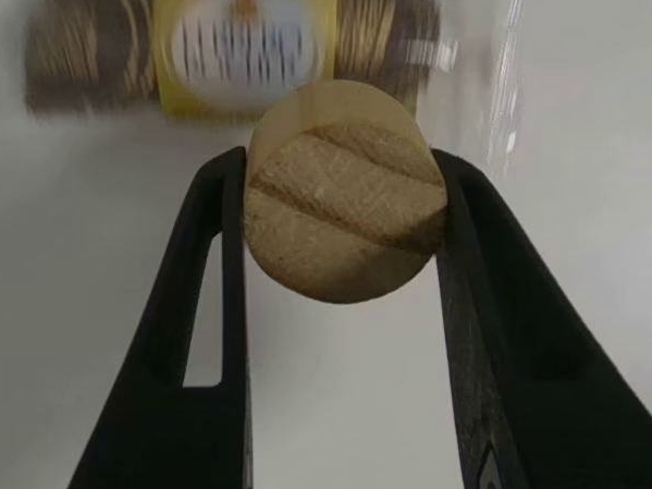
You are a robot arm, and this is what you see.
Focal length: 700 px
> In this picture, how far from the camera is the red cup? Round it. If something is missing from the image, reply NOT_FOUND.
NOT_FOUND
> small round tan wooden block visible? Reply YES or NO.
YES
